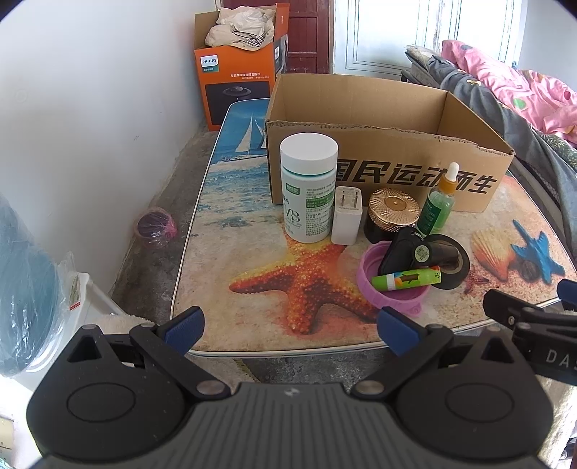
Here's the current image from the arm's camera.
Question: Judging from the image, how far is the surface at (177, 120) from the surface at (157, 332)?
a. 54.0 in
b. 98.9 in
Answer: a

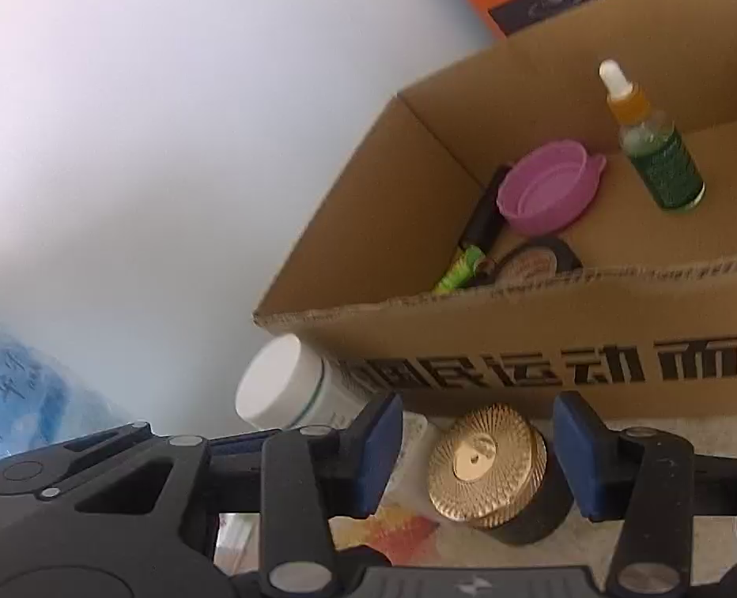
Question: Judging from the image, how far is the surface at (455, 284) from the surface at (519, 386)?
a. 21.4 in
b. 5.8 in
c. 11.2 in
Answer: b

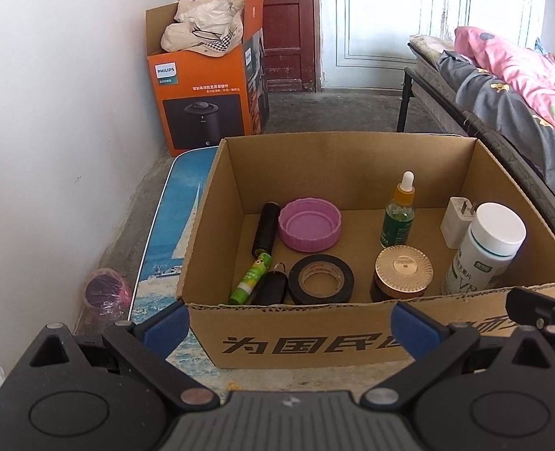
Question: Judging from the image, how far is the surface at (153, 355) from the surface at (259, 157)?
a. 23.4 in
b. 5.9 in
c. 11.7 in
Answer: c

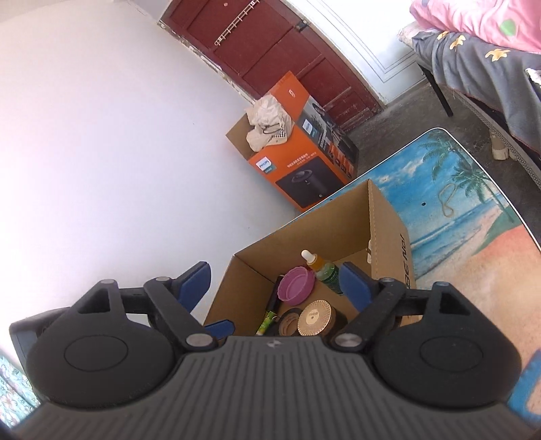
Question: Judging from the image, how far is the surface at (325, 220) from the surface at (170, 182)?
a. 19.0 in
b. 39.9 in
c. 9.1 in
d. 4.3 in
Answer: b

